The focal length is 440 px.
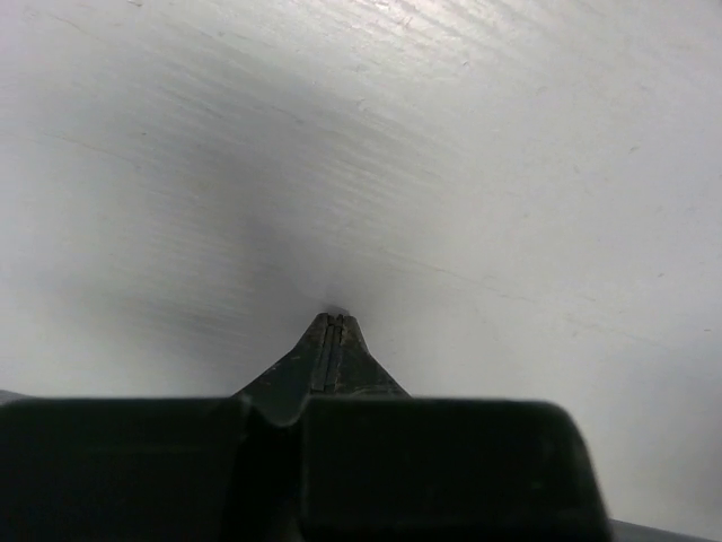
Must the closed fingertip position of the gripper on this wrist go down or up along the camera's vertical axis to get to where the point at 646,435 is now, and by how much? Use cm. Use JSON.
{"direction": "down", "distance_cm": 5.3}

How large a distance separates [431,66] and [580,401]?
14.2 centimetres

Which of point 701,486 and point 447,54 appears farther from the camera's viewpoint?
point 701,486

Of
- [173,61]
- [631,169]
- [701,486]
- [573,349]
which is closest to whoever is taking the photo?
[173,61]

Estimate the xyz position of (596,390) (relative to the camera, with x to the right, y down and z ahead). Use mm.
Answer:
(97, 46, 175)

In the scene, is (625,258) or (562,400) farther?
(562,400)

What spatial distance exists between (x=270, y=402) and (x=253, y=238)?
0.069m

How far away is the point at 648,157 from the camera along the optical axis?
0.439 feet

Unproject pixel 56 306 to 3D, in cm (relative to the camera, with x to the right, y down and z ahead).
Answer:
(-9.4, 1.0, 14.0)

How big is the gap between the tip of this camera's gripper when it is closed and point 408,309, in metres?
0.025

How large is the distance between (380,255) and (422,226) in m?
0.016

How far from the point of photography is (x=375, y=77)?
11.8 cm

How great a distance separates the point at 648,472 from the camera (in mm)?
202

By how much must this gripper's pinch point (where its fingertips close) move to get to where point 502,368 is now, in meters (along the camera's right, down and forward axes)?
(0.062, 0.018, 0.017)

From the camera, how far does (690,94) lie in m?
0.126

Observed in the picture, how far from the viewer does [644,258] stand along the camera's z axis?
5.89 inches

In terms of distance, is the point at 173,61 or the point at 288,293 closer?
the point at 173,61

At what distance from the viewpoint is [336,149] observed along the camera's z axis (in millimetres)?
125

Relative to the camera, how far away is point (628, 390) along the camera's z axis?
177 mm

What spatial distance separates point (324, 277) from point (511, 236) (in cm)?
6.1

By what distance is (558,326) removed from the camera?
0.524ft

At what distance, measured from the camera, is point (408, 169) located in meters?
0.130

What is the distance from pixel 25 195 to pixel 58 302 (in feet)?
0.113

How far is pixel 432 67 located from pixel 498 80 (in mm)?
19

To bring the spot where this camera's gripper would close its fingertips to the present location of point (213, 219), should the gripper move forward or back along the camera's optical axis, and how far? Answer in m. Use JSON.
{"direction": "back", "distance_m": 0.018}

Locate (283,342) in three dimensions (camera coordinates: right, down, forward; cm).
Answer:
(-2.4, 2.3, 15.3)

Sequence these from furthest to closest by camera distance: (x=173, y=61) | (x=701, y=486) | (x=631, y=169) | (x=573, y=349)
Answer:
(x=701, y=486) → (x=573, y=349) → (x=631, y=169) → (x=173, y=61)
